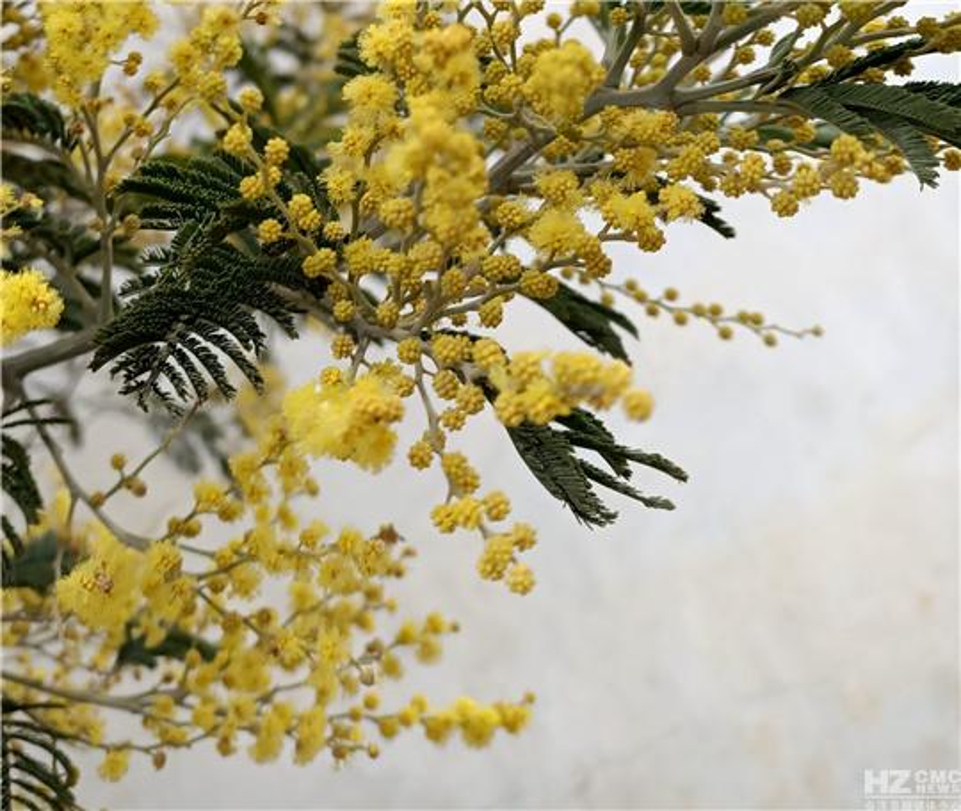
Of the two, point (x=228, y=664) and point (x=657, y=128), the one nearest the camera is point (x=657, y=128).
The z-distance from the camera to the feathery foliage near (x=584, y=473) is 12.2 inches.
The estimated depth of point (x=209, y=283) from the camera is 12.6 inches.
